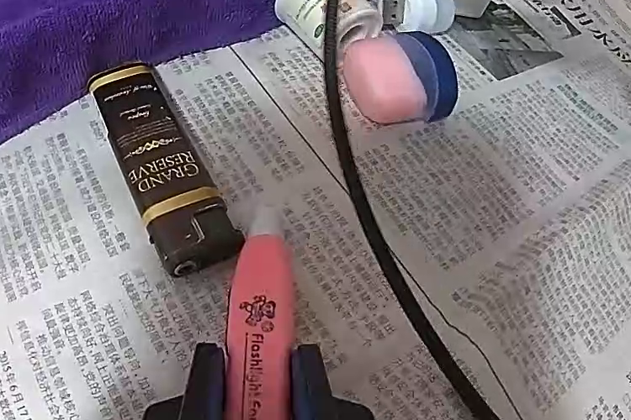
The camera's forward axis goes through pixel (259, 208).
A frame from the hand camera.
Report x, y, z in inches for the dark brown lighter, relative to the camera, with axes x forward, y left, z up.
(5.4, 0.7, 0.1)

